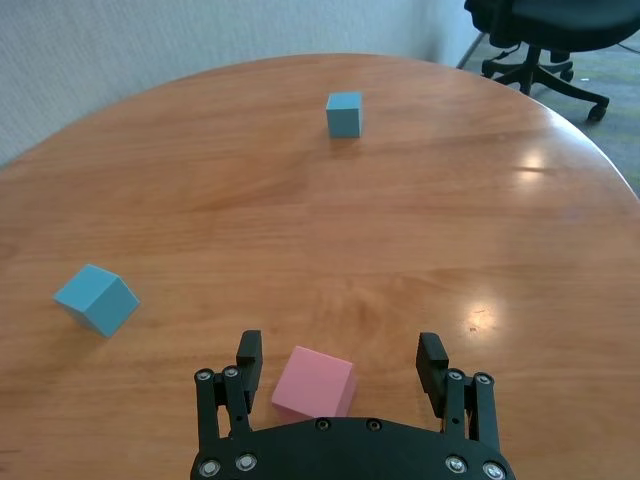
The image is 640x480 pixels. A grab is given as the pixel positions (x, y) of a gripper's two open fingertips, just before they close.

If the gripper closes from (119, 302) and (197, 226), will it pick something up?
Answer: No

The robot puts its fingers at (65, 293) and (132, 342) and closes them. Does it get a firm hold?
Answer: Yes

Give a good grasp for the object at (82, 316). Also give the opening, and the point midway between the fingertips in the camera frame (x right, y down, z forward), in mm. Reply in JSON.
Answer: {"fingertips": [[76, 354], [129, 269]], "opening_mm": 66, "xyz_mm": [-138, 42, 256]}

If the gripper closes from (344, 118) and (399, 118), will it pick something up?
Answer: No

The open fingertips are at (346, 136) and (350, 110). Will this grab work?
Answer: Yes

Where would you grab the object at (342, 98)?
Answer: [[319, 124], [374, 122]]

